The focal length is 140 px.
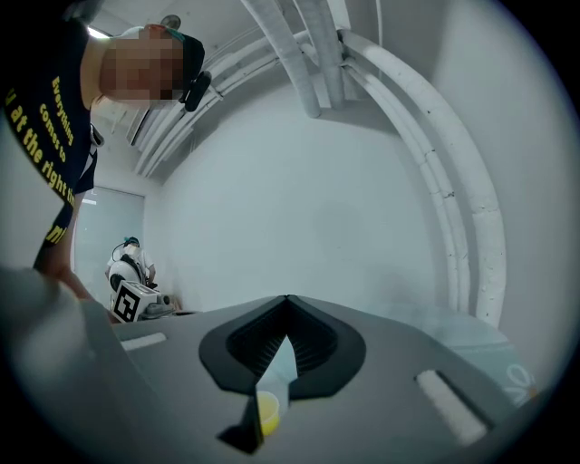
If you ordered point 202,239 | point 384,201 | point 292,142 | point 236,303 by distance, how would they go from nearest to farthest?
point 384,201
point 292,142
point 236,303
point 202,239

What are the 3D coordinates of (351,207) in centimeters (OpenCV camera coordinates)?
(35.2, -12.5, 74.8)

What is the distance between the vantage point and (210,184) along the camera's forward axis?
4.139 feet

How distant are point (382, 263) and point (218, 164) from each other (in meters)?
1.620

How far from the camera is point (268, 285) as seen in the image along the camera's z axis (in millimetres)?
915

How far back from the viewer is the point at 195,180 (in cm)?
140.1

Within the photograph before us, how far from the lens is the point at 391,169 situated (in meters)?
0.663

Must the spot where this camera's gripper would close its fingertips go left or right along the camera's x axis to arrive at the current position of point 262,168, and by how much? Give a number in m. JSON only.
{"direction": "left", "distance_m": 0.214}

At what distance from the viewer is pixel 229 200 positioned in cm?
112.3

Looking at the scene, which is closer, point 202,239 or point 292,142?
point 292,142

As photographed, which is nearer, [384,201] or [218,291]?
[384,201]

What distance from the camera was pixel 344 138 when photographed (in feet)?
2.576

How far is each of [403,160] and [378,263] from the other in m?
0.632

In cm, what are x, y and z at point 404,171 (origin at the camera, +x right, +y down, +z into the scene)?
(67.2, -33.6, 63.2)

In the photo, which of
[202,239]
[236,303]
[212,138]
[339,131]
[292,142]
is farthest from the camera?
[212,138]

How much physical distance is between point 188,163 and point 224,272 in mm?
1602

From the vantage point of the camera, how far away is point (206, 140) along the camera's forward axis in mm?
1431

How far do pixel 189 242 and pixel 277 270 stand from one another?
1.135 meters

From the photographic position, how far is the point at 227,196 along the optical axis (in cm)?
113.7

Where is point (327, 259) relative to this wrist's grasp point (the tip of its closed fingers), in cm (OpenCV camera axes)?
(22.6, 12.9, 67.2)

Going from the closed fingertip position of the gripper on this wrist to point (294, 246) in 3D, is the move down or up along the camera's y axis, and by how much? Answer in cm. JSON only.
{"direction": "down", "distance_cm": 5.8}

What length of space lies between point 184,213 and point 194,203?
247mm

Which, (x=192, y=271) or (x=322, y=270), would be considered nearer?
(x=322, y=270)

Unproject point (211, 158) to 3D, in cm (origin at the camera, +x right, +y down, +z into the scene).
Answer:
(-88.6, -79.5, 131.6)

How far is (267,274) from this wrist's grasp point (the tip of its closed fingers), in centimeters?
87.4

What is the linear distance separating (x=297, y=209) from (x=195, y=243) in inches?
46.07

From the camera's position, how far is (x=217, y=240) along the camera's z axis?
1.142 metres
